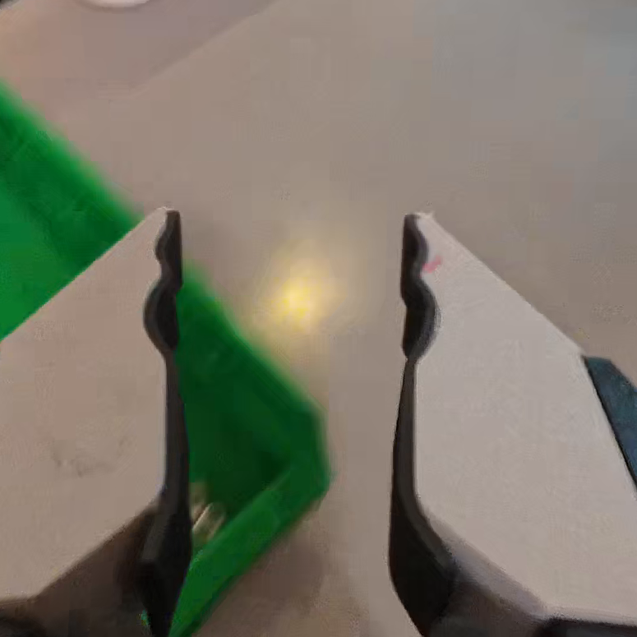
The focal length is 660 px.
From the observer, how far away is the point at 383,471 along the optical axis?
0.31 meters

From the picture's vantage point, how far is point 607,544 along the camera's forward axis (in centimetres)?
7.1

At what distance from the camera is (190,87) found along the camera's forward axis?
40.3cm

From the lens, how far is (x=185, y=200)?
36.7cm

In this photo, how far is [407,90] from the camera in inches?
16.15

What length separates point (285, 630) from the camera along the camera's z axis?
0.28 m

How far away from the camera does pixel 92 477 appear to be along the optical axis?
75 mm

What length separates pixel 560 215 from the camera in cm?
37.4

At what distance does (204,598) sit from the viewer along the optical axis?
241 mm
